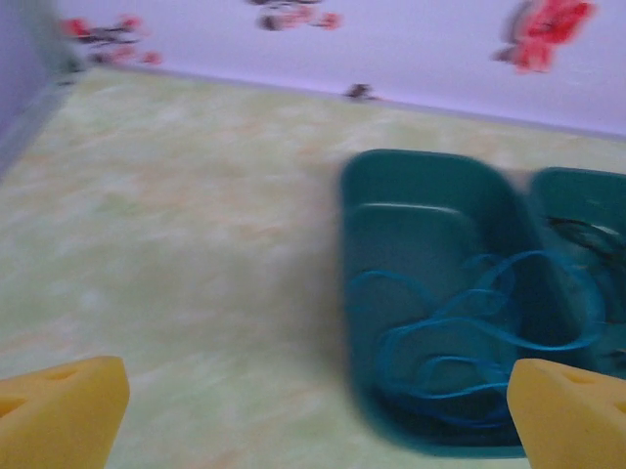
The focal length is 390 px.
tool tip to the teal bin seen at (423, 212) along axis:
28.2 cm
end effector lateral offset to the teal bin seen at (423, 212):
10.4 cm to the right
